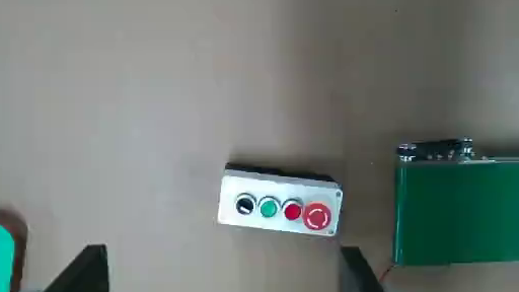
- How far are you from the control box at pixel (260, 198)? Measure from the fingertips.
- Distance from the claw tips to the control box at pixel (260, 198) is estimated at 15.6 in.
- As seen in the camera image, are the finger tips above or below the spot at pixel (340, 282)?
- The finger tips appear above the spot at pixel (340, 282) in the camera image.
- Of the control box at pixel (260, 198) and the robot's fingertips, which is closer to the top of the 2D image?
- The control box at pixel (260, 198) is nearer the top of the 2D image than the robot's fingertips.
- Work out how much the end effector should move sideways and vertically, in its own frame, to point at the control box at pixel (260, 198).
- Aligning the claw with the control box at pixel (260, 198) in the gripper's frame takes 0.8 in to the right and 4.0 in down.
